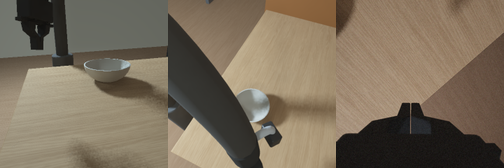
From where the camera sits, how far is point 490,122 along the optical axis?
1454 mm

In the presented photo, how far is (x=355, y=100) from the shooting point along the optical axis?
192mm

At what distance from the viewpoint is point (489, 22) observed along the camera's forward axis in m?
0.246

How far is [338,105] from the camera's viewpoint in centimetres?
18.5

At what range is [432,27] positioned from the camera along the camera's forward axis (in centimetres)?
21.3

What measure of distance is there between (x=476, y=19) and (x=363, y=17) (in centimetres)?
21.3

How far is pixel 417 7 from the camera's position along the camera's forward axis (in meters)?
0.198

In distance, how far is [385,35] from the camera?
0.624 ft

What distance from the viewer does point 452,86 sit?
3.982 ft

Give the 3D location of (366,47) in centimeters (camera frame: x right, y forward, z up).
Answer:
(-9.4, 18.4, 6.2)

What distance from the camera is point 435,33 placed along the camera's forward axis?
0.709 ft

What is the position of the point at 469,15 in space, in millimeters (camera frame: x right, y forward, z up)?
(94, 230, 134)

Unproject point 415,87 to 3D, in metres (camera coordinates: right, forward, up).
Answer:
(-0.011, 0.222, -0.007)
